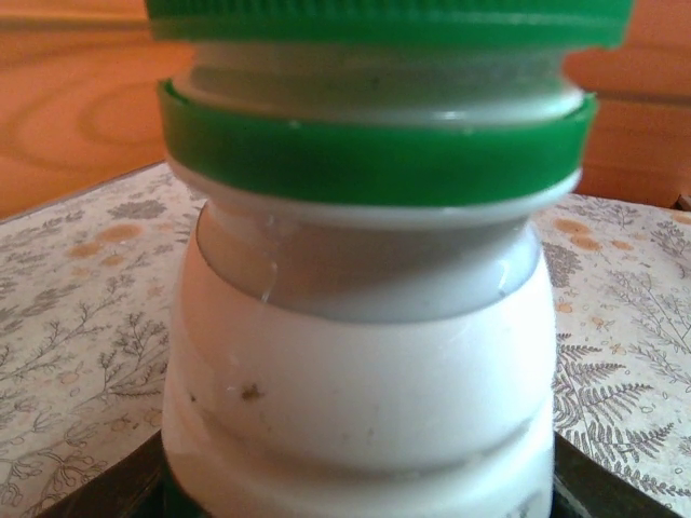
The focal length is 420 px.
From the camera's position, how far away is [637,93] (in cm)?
53.9

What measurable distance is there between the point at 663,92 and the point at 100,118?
0.74m

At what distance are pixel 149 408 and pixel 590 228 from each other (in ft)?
1.54

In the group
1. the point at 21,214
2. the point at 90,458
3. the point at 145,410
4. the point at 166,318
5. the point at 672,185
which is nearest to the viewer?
the point at 90,458

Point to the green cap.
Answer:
[389,16]

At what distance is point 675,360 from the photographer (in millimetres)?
287

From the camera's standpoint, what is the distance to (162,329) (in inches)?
11.62

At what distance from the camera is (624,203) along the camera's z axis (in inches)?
21.75

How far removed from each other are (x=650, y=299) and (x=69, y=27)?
2.245 feet

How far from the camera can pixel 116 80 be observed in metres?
0.57

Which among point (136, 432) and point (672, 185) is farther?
point (672, 185)

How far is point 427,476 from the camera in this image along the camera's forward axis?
51 millimetres

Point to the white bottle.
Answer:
(356, 399)

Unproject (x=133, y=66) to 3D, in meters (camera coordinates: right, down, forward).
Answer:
(-0.302, -0.272, 0.592)

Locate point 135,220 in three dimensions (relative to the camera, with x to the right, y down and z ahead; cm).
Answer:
(-22.3, -3.9, 44.4)

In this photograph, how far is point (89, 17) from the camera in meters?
0.52

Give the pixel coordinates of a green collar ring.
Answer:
(373, 157)

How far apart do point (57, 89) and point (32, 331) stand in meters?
0.36

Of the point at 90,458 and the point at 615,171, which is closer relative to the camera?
the point at 90,458

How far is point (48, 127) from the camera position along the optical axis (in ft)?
1.65
